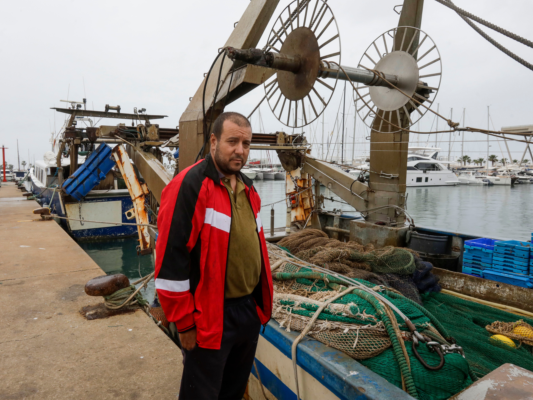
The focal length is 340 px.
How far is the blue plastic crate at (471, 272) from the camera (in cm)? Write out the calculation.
Edges: (462, 269), (482, 274)
Physical size ≈ 30.7 cm
Apparent size = sqrt((482 - 462)^2 + (274 - 269)^2) = 21 px
Distance = focal length * physical size / apparent size = 340 * 30.7 / 21 = 497.0 cm
